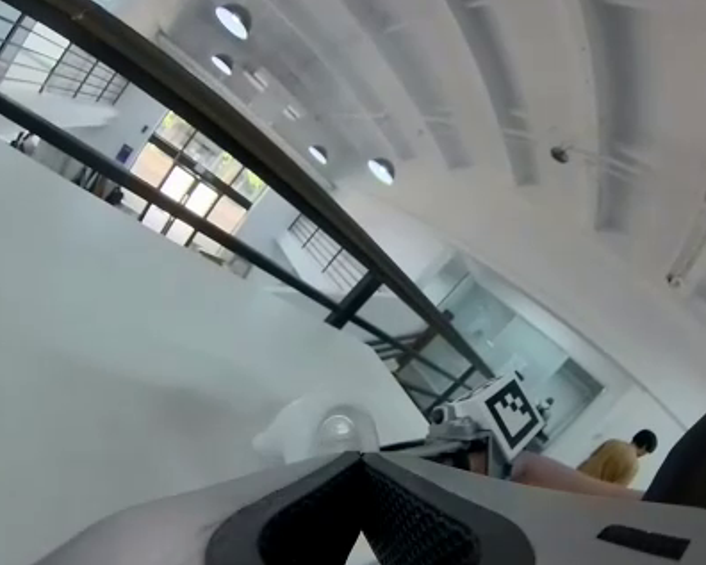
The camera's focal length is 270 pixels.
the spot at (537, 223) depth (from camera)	4042 mm
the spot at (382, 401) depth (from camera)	620 mm
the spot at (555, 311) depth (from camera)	3392 mm
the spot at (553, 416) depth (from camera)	4182 mm
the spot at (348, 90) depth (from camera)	5287 mm
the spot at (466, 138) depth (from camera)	4484 mm
